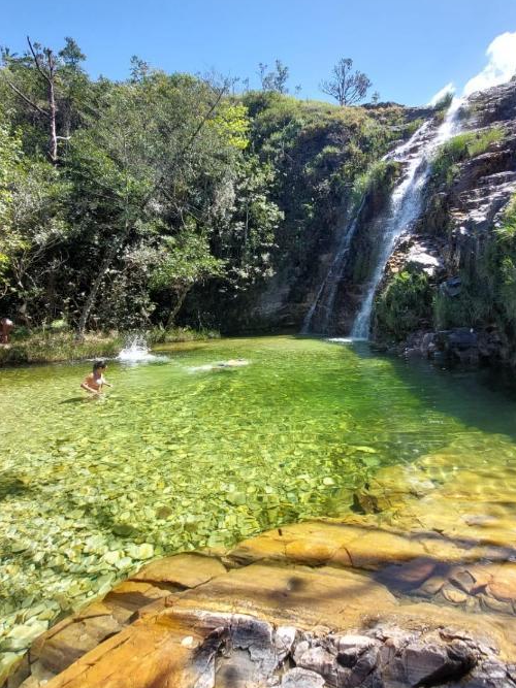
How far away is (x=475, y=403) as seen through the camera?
6.67 meters

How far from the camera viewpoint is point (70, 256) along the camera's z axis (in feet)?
55.2

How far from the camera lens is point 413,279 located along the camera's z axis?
12808 mm

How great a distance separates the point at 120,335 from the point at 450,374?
11.5 meters

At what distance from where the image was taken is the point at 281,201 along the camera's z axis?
2344 centimetres

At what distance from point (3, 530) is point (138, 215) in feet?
46.1

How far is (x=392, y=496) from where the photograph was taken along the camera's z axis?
3.93 metres

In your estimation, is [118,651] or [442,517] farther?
[442,517]

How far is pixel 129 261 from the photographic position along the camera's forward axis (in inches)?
670

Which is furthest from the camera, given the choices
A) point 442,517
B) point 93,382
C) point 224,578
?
point 93,382

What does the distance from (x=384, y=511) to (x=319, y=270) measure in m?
18.2

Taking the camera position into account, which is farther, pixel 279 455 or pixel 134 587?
pixel 279 455

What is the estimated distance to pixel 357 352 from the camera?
1268 centimetres

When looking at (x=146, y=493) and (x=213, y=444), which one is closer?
(x=146, y=493)

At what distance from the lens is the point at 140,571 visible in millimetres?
3109

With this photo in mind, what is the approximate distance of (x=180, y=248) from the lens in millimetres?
17915

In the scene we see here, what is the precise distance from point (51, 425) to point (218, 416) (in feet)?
8.22

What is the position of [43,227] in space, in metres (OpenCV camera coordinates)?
(-7.47, -4.15, 14.41)

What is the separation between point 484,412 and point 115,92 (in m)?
21.1

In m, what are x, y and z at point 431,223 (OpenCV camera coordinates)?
(6.52, -4.55, 14.62)

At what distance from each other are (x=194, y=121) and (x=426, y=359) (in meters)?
15.1

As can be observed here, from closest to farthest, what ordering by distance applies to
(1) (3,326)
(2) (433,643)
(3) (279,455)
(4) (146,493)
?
(2) (433,643) → (4) (146,493) → (3) (279,455) → (1) (3,326)

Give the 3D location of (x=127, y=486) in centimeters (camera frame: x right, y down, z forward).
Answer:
(-134, 145, 451)
